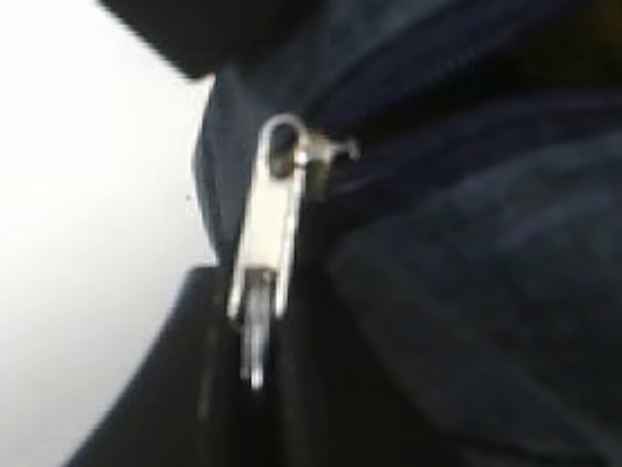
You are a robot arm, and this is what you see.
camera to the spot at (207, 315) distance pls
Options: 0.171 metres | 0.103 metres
0.103 metres
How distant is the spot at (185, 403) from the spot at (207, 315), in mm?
15 millimetres
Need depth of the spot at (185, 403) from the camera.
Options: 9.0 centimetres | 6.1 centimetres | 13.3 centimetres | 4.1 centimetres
9.0 centimetres
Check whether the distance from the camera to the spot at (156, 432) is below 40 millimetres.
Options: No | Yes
No
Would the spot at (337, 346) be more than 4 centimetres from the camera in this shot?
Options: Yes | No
Yes
